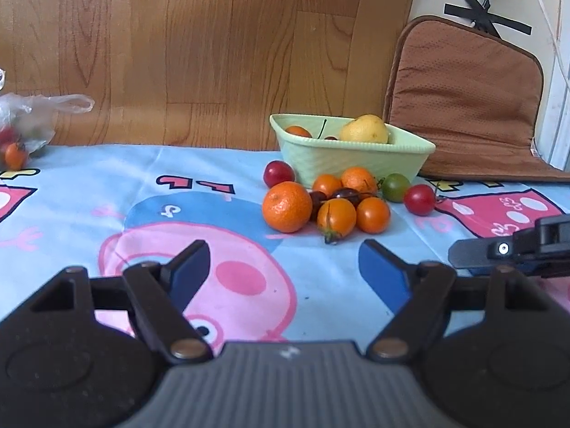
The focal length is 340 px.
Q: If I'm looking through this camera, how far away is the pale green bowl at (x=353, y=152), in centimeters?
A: 32.1 cm
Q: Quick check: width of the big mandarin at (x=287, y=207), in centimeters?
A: 3.8 cm
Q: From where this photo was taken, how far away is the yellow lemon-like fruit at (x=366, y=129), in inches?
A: 16.7 in
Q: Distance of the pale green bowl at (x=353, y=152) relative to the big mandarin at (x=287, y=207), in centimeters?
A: 10.2 cm
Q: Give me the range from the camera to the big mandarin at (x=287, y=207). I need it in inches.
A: 10.0 in
